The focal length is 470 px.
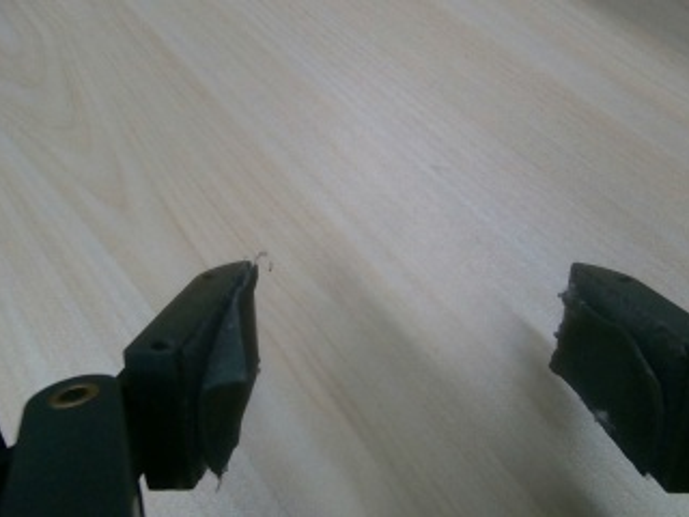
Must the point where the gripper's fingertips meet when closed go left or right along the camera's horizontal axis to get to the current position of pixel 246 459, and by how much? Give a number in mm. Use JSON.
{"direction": "left", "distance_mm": 39}

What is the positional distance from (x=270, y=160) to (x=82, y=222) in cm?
6.8

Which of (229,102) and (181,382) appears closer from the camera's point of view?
(181,382)

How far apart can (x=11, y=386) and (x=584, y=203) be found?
0.18 meters

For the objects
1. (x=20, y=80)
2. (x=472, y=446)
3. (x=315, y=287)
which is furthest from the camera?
(x=20, y=80)

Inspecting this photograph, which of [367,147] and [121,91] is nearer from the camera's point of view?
[367,147]

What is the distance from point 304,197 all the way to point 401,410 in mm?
71

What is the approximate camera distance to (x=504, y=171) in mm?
138

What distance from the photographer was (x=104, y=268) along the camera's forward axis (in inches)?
6.10

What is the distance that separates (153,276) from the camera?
150 mm

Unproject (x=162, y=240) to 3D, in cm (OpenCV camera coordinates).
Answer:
(-5.9, -0.6, 15.4)

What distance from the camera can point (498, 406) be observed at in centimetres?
11.6

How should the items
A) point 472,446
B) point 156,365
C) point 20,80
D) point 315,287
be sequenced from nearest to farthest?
point 156,365 → point 472,446 → point 315,287 → point 20,80

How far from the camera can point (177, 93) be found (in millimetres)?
176

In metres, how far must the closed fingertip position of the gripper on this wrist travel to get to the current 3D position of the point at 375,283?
0.02

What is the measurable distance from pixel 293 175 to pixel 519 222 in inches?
2.82

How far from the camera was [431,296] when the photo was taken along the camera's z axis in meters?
0.13

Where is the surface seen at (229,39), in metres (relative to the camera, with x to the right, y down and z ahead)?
(-0.044, -0.084, 0.181)

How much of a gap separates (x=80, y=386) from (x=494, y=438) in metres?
0.09

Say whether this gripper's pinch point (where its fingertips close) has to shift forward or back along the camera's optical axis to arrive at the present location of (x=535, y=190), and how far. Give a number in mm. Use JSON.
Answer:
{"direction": "forward", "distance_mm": 22}

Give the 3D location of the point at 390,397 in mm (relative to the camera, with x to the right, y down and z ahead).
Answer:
(12, 36, 122)

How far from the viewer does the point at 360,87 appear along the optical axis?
160 mm

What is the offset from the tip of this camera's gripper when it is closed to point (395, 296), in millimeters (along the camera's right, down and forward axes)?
(0, 4, 19)

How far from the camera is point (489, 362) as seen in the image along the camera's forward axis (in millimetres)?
120

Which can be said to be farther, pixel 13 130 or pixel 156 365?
pixel 13 130

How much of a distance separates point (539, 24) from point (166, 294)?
0.494ft

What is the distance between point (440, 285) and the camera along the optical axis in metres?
0.13
